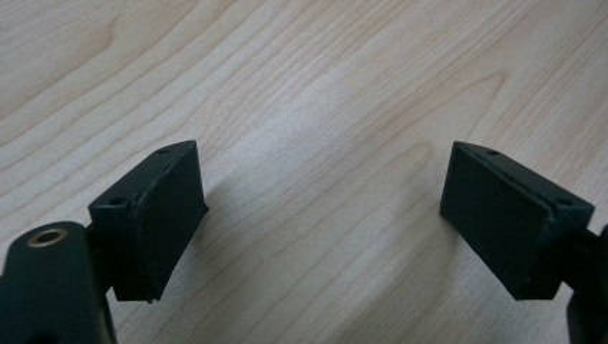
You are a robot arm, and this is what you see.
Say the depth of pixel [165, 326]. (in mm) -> 91 mm.
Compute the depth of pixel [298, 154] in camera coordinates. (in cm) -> 11.3 cm.
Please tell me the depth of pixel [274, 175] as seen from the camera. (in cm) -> 11.0 cm.
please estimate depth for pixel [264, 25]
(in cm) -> 13.6 cm.
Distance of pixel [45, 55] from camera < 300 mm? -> Yes.
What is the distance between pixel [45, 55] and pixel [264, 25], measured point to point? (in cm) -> 9.1 cm.
